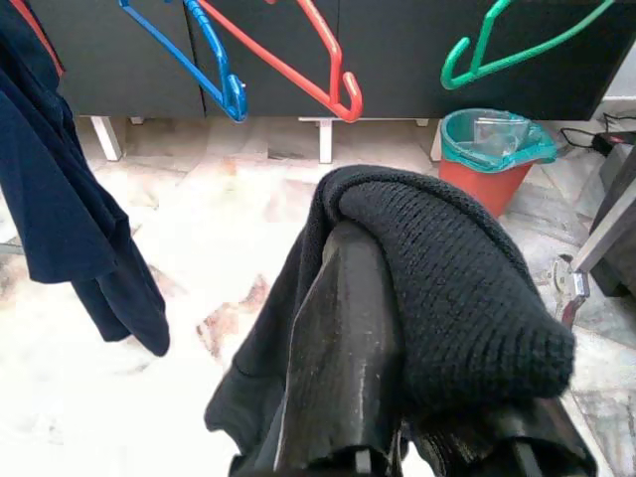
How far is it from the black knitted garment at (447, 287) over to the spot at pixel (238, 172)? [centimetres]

128.1 centimetres

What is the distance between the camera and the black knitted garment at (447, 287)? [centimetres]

6.0 centimetres

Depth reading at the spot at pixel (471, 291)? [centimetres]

6.2 centimetres

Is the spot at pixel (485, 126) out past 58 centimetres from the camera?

yes

